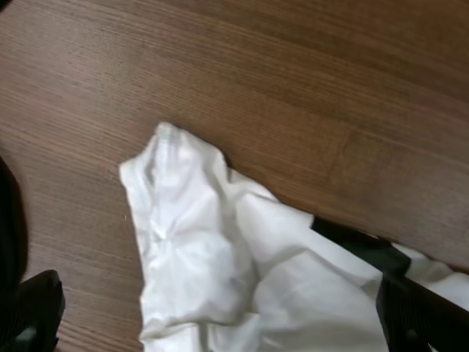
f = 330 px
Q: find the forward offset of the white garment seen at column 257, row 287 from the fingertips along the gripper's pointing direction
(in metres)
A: 0.117
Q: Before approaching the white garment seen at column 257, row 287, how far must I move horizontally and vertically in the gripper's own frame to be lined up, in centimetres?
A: right 2.7; down 11.9
